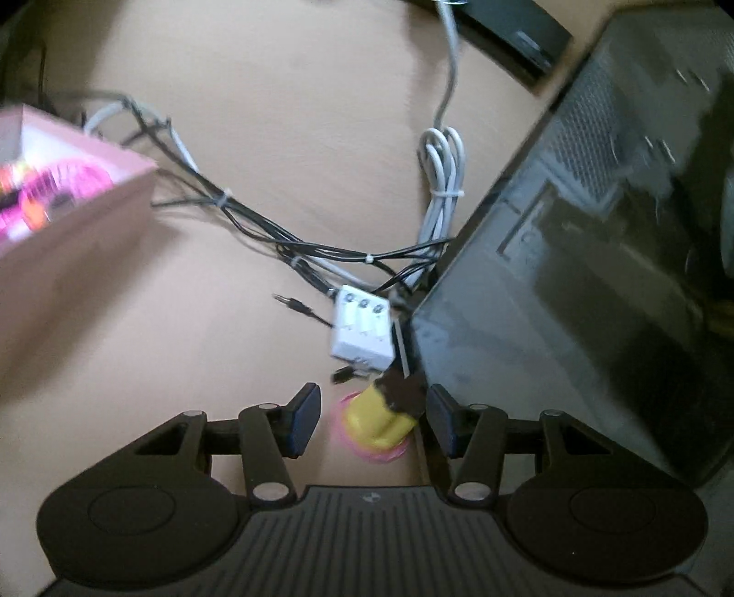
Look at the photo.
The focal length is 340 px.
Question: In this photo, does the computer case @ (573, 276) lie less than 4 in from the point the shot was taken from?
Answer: no

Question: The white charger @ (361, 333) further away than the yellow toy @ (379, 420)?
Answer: yes

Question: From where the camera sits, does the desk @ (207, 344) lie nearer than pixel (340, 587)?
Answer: no

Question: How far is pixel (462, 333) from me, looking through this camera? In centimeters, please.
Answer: 23.1 cm

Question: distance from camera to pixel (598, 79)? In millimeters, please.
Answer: 181 mm

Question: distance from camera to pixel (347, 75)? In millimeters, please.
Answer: 272 mm

